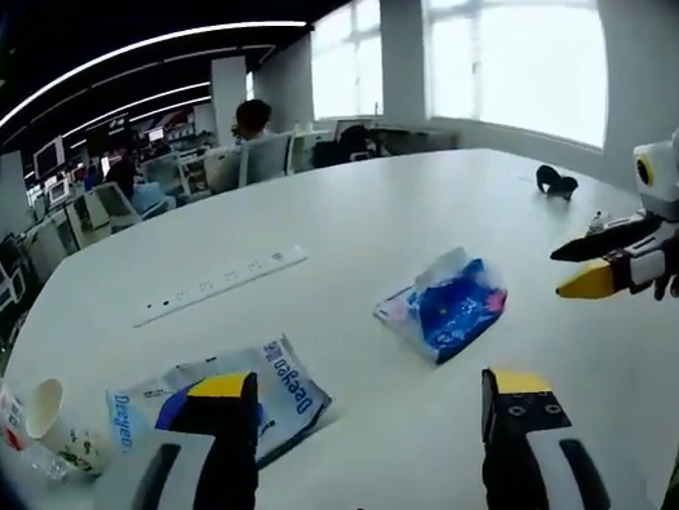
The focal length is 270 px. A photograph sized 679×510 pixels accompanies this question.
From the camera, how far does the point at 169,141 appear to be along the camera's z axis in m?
4.732

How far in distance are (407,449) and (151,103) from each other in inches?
262.90

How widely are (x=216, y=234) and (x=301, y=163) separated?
2354mm

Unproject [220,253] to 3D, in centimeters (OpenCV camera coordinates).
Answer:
(-22.2, -0.3, 47.3)

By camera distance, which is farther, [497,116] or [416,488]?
[497,116]

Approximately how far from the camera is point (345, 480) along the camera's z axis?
0.146m

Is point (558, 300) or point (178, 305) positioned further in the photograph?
point (178, 305)

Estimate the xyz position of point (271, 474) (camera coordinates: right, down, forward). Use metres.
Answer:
(-0.055, 0.163, 0.152)

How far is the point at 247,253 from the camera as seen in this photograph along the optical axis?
46.3cm

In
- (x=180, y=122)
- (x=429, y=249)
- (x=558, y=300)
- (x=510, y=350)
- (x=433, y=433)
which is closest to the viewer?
(x=433, y=433)

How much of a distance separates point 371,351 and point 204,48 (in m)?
5.436

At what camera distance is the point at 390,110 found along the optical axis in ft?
9.008

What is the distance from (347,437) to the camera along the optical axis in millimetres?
180

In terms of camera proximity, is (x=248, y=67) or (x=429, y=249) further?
(x=248, y=67)

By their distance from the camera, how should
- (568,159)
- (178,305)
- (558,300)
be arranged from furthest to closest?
(568,159)
(178,305)
(558,300)

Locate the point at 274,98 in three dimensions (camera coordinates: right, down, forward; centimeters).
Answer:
(-145.3, -333.4, 506.8)

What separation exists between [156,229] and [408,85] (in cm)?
271.7

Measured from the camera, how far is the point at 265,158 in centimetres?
162.9

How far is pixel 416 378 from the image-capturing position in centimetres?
22.2

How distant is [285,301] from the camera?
1.111 feet

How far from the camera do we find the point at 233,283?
15.10 inches

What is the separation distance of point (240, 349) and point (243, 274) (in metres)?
0.164

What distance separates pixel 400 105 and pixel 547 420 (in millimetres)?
3100
